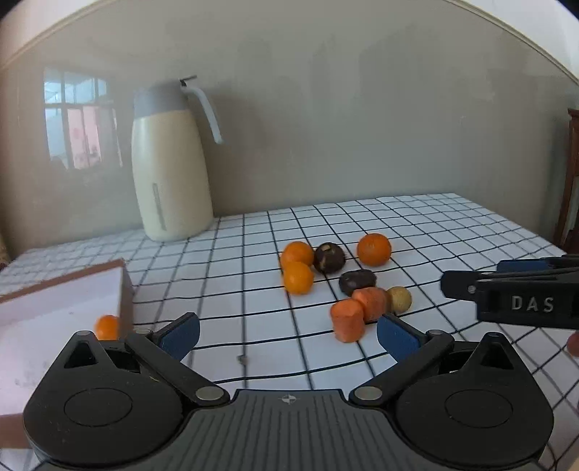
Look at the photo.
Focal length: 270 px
### Tearing strips off a print of this image starting at its bottom, which of the small orange fruit at 375,249 or the cream thermos jug is torn away first?
The small orange fruit

### If you tore the picture into two strips with a vertical tear separating the cream thermos jug from the small orange fruit at 375,249, which strip would the cream thermos jug be on, the left or right strip?
Left

### Is the cream thermos jug closer to the image's left edge than to its right edge?
Yes

